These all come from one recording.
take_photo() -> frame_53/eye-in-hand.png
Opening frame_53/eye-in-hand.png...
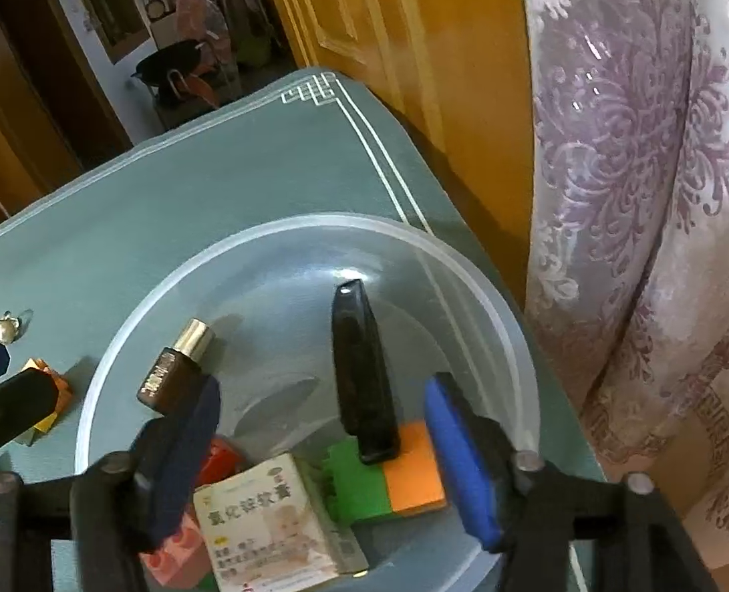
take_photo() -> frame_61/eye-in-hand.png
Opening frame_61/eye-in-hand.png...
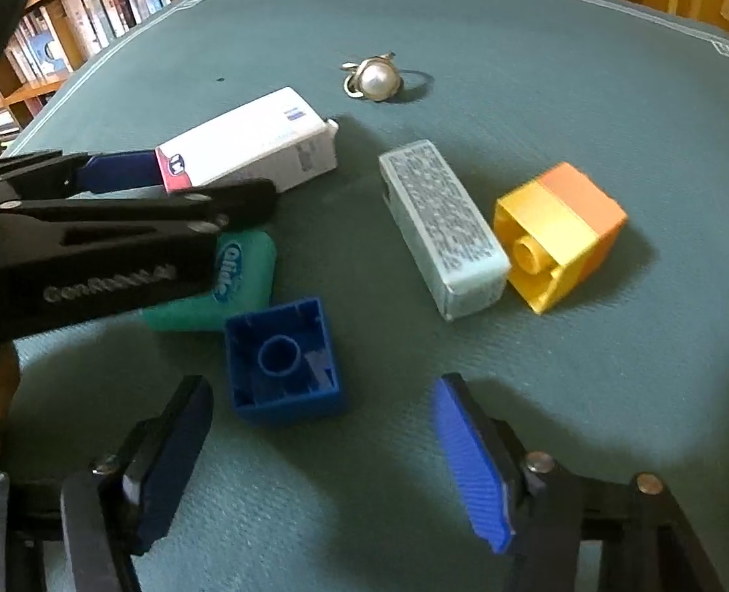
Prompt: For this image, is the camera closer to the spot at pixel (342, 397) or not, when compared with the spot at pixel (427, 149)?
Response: yes

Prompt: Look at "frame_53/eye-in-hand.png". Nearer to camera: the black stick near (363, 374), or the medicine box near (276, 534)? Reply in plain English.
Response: It looks like the medicine box is nearer.

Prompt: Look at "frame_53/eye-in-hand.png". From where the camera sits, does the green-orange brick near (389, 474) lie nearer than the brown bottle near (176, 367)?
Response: yes

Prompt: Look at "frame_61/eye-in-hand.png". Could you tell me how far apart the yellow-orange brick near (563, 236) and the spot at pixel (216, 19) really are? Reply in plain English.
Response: Approximately 15.6 inches.

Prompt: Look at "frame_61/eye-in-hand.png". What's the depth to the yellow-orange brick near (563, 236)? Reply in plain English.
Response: Depth: 4.6 inches.

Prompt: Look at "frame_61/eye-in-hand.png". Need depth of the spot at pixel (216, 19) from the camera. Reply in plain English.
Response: 12.9 inches or so.

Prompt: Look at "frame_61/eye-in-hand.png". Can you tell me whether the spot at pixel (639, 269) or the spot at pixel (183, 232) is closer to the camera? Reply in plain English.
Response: The closer one is the spot at pixel (183, 232).

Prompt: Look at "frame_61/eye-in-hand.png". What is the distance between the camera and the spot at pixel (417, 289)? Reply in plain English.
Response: 5.8 inches, roughly.

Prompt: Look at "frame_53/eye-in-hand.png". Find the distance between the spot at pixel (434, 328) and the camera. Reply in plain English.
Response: Somewhere near 8.0 inches.

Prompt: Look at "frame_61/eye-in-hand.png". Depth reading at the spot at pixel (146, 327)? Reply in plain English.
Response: I'd estimate 5.9 inches.

